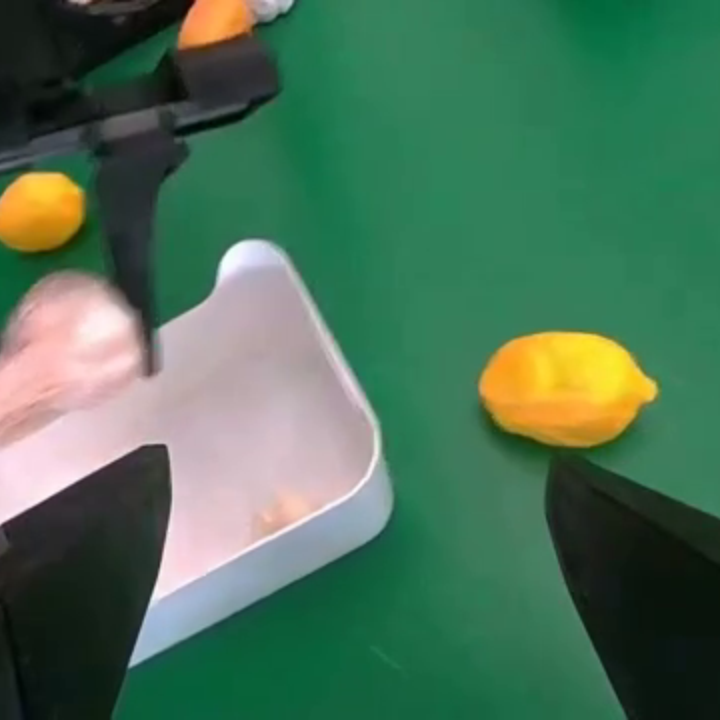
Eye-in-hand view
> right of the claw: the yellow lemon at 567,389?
Yes
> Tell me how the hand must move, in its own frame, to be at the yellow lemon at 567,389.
96 mm right, 47 mm down, 148 mm forward
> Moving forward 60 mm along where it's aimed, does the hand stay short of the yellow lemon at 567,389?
Yes
